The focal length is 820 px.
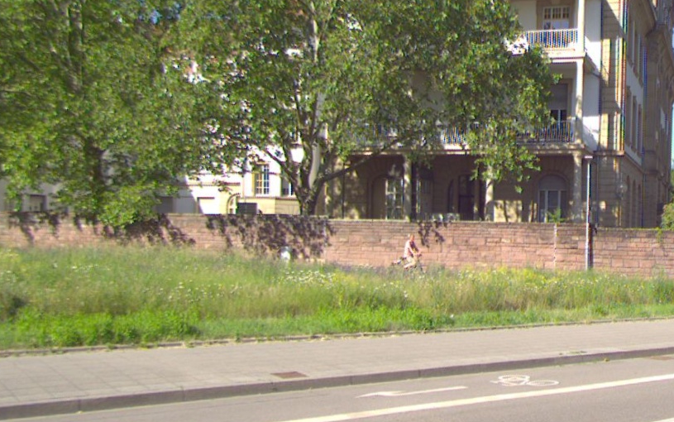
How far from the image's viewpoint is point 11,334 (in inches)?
452

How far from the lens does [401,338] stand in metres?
13.1

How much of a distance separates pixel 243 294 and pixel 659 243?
738 inches

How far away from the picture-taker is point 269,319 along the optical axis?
1384 cm

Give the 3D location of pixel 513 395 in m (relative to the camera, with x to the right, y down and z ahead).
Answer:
(1.91, 1.95, 8.74)

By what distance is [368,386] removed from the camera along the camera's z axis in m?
9.76

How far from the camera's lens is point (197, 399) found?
29.5ft

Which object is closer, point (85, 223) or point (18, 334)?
point (18, 334)

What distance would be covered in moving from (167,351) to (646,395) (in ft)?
20.6

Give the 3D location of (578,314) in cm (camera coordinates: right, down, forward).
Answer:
(489, 203, 1610)

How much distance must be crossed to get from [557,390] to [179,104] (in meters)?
22.4

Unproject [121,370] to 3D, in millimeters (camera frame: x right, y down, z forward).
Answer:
(-2382, 1764, 9989)

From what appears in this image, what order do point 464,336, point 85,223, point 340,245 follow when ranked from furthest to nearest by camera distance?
1. point 85,223
2. point 340,245
3. point 464,336

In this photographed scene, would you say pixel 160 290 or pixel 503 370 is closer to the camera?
pixel 503 370

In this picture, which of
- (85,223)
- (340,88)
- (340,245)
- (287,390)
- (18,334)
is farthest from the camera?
(85,223)

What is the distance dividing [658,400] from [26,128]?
36.7 metres

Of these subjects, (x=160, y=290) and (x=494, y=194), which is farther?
(x=494, y=194)

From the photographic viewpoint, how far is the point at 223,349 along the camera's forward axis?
11613 mm

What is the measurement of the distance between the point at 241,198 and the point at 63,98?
3705 centimetres

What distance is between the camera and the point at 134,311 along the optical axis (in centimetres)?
1297

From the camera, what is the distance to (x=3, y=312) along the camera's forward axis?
41.9 ft

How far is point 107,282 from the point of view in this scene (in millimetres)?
13618

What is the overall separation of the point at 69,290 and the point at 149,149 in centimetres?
2501
